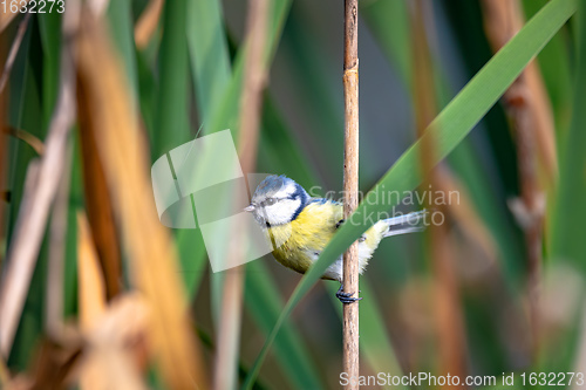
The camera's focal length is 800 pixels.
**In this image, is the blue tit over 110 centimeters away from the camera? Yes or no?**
no

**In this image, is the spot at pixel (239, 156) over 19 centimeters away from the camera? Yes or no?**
yes

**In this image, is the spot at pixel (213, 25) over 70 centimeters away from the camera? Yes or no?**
no

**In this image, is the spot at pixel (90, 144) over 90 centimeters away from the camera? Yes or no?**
no

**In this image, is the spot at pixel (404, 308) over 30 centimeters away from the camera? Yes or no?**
yes

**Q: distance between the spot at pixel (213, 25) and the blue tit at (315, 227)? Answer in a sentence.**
Between the spot at pixel (213, 25) and the blue tit at (315, 227), the distance is 15.1 centimeters.

